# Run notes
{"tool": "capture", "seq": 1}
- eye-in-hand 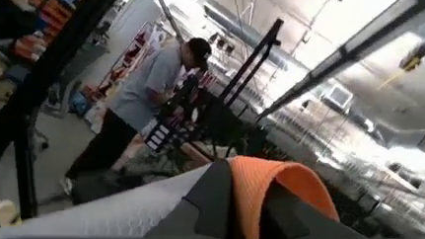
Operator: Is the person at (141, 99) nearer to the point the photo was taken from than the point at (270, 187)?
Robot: nope
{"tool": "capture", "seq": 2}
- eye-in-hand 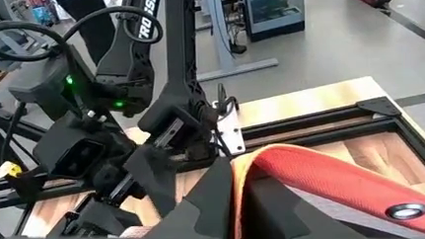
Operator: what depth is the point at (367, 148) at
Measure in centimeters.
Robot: around 59.0 cm
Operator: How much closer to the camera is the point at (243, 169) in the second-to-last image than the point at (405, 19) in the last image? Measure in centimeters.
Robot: 277.2 cm
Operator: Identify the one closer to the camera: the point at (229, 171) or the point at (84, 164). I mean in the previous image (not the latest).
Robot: the point at (229, 171)
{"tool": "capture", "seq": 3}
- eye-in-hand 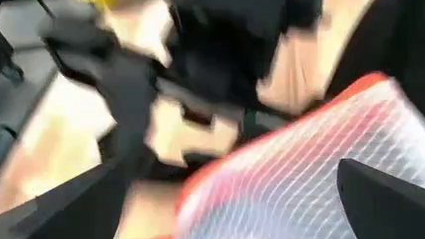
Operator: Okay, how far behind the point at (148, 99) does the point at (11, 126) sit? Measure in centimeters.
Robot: around 22.8 cm
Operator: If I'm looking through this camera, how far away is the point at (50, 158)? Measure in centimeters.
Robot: around 34.1 cm
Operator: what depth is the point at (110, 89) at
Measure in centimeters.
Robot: around 15.7 cm
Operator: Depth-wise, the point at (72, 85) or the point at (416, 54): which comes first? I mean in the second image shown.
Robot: the point at (72, 85)
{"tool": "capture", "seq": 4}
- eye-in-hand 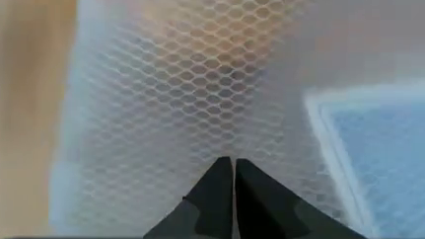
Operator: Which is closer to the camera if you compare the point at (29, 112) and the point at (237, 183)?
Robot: the point at (237, 183)
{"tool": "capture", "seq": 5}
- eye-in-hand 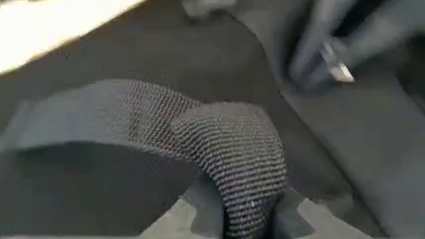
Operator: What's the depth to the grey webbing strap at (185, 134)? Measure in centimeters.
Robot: around 8.5 cm
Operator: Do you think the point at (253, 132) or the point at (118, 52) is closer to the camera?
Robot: the point at (253, 132)
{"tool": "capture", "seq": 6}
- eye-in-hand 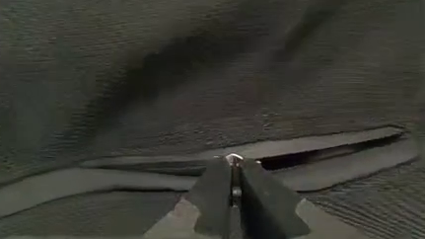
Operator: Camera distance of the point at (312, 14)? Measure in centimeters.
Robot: around 18.3 cm
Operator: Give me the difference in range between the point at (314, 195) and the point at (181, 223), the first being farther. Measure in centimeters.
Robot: around 12.3 cm
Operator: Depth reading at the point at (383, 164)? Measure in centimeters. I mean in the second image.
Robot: around 55.2 cm
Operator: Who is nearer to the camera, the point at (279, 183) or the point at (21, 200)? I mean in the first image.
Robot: the point at (279, 183)
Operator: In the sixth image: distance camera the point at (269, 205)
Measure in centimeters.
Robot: around 7.2 cm
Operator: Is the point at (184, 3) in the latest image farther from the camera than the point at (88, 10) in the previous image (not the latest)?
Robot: nope
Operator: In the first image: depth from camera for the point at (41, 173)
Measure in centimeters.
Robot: around 277.2 cm
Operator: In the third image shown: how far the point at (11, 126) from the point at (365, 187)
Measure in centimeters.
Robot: around 41.9 cm
